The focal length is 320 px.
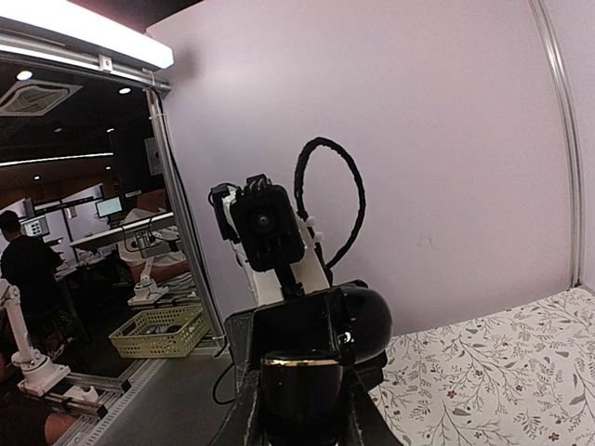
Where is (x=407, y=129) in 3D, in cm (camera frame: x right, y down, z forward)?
(24.5, -20.6, 66.3)

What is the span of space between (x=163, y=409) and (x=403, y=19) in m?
1.045

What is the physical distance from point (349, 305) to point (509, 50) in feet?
2.568

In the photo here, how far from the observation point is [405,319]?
29.84 inches

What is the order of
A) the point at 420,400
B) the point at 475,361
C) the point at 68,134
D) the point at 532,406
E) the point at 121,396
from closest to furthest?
the point at 532,406
the point at 420,400
the point at 475,361
the point at 121,396
the point at 68,134

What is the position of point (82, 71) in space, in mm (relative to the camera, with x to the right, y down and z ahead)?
(-394, -274, 440)

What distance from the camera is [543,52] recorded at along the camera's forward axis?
1.818ft

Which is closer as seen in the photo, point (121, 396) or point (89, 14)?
point (89, 14)

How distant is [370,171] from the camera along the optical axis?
0.697 meters

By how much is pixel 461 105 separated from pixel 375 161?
0.248 m

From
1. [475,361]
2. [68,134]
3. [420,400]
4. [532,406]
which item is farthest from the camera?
[68,134]

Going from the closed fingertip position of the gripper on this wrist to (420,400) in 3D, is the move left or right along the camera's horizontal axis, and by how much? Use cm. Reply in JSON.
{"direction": "right", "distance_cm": 21.6}

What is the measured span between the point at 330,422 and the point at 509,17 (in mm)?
898

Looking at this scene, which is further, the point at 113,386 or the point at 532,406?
the point at 113,386

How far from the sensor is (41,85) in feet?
8.259

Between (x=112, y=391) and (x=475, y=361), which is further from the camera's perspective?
(x=112, y=391)

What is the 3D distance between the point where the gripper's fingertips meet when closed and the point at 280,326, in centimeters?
9.9

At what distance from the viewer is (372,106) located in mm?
664

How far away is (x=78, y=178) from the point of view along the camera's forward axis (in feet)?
13.312

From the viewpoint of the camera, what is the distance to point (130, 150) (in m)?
0.823

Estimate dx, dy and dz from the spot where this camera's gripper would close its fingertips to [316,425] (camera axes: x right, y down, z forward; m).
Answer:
(0.003, -0.002, -0.026)

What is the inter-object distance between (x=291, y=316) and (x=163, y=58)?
0.679m

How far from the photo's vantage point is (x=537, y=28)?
54.0 centimetres

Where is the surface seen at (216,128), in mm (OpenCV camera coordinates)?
(-198, -224, 727)

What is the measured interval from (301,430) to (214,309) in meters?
0.813

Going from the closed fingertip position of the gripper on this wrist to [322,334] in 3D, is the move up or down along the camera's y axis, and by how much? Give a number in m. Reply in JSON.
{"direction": "down", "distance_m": 0.019}

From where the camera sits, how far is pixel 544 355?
45.0 cm
